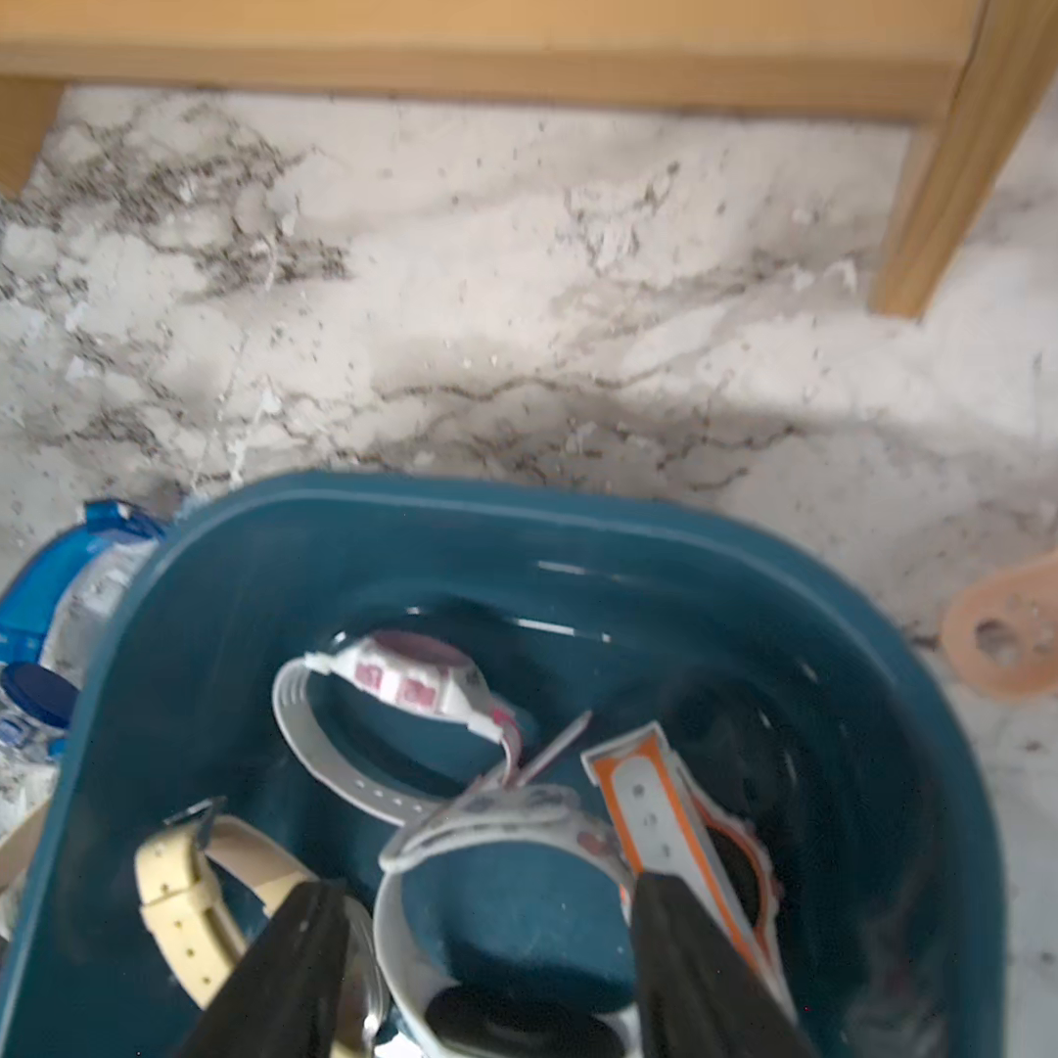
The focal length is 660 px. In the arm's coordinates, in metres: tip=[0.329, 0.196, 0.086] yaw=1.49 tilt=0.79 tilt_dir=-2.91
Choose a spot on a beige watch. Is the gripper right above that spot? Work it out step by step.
Beige watch: at (199, 936)
Where the gripper would land: (558, 850)
Offset right in the image ~ -0.068 m
Offset up in the image ~ -0.014 m
Image right, in the arm's axes = (cos(yaw), sin(yaw)) = (cos(1.49), sin(1.49)) = (0.081, 0.997)
Image up, in the arm's axes = (-sin(yaw), cos(yaw)) = (-0.997, 0.081)
Move = offset right * image right + offset up * image up = -0.068 * (0.081, 0.997) + (-0.014) * (-0.997, 0.081) = (0.008, -0.069) m
Target = tip + move = (0.329, 0.196) + (0.008, -0.069) = (0.337, 0.127) m
Length of the move = sqrt(0.008**2 + (-0.069)**2) = 0.069 m
Lined up (within 0.02 m)? 0.069 >= 0.02, so no
